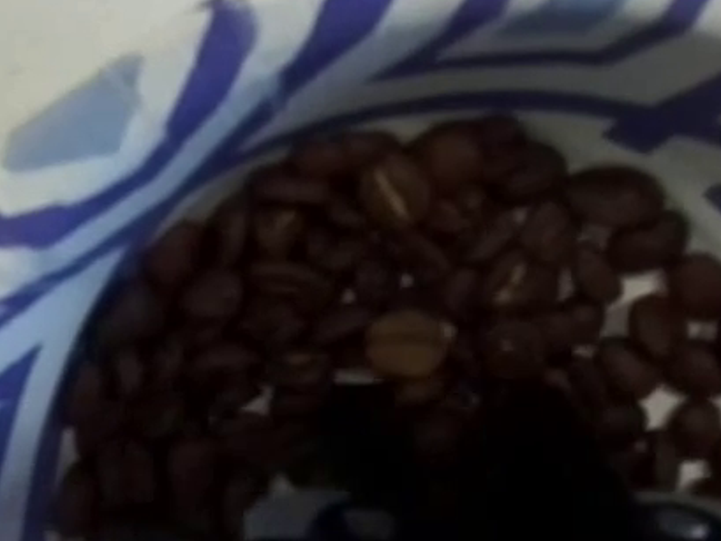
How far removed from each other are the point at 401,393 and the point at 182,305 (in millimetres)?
31

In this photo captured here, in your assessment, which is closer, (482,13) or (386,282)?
(482,13)

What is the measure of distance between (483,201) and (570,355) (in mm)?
25

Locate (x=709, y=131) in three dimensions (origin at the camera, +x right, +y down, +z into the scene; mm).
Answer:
(40, -16, 156)

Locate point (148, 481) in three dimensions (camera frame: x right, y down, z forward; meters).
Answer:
(-0.028, 0.028, 0.165)

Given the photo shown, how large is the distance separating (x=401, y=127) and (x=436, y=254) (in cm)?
1.7

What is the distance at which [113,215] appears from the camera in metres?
0.138

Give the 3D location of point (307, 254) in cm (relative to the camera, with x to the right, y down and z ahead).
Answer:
(-0.7, -0.2, 16.3)

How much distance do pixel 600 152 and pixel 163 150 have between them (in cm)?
6.3

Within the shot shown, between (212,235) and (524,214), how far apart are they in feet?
0.132

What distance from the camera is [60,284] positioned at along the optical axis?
0.140 m

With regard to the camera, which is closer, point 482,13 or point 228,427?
point 482,13

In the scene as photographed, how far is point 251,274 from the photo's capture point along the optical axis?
162 millimetres

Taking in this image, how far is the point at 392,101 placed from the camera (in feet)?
0.504

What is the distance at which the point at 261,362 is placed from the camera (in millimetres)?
166

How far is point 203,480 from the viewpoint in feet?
0.551

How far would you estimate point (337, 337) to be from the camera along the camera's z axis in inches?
6.52

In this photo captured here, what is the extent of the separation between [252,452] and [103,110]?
61mm

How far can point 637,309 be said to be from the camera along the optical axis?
17.5 centimetres

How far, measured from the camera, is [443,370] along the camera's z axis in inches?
6.72

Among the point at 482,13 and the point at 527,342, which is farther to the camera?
the point at 527,342
